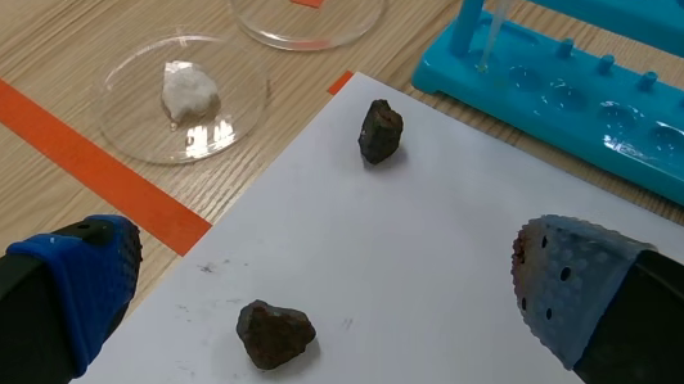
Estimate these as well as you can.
A gripper closing on the dark brown mineral located at (275, 333) needs an opening of about one inch.
In this image, the depth of the bright blue plastic tube rack located at (610, 114) is roughly nine inches.
The dark brown mineral located at (275, 333) is at a depth of seven inches.
